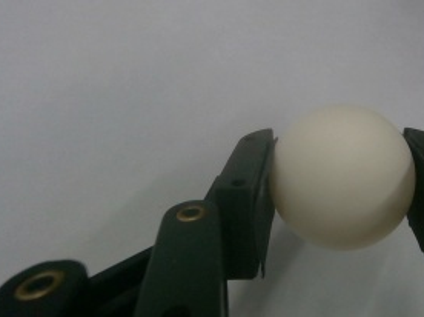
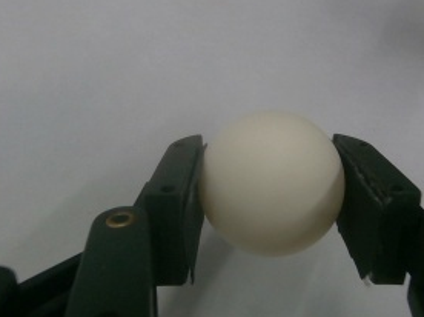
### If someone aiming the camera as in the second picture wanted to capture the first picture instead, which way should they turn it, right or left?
Left

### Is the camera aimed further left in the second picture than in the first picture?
No

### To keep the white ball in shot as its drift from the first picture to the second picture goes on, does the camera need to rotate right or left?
Left

